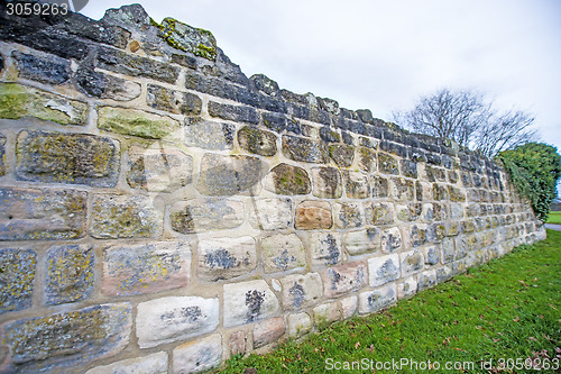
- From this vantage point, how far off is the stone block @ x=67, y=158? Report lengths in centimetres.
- Approx. 106.8 centimetres.
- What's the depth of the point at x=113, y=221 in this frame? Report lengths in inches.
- Approx. 44.0 inches.
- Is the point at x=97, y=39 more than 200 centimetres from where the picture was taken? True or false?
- False.
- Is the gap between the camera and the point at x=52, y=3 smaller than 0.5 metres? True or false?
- False.
